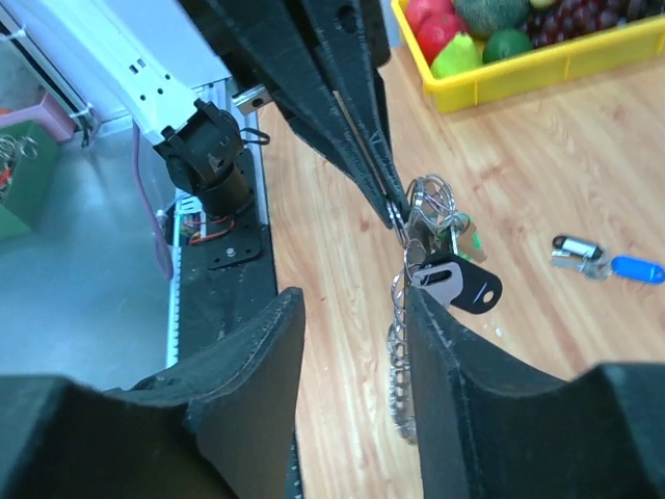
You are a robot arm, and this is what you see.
### Looking from the camera, where would a wedge on the black-and-white key at (463, 285) stop it from drifting sideways into the blue-headed key at (638, 270), left or right?
Right

### If the robot exchanged the positions of the blue-headed key at (638, 270) and the black-and-white key at (463, 285), would the blue-headed key at (638, 270) appear on the left or right of the black-and-white key at (463, 285)?
Left

### If someone denied that the blue-headed key at (638, 270) is nearer the camera than the black-and-white key at (463, 285), would they be wrong or right?
Right

### Suppose you list the objects from nearest to farthest relative to the camera. Is the black-and-white key at (463, 285) listed earlier than the blue-headed key at (638, 270)?
Yes

